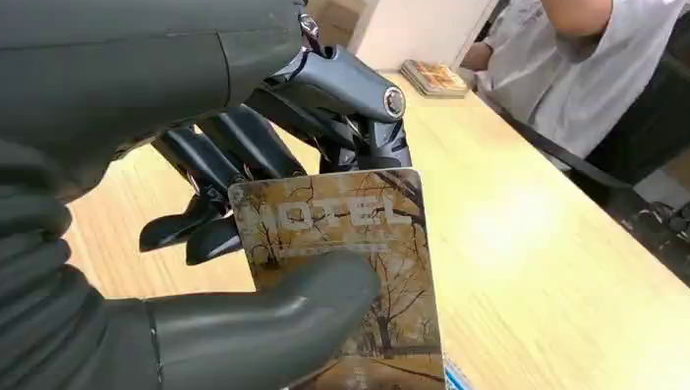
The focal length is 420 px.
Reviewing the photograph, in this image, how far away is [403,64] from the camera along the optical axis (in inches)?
21.32

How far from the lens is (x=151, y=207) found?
0.819 feet

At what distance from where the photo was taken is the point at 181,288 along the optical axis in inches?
8.69

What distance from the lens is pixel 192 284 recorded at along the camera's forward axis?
0.224m
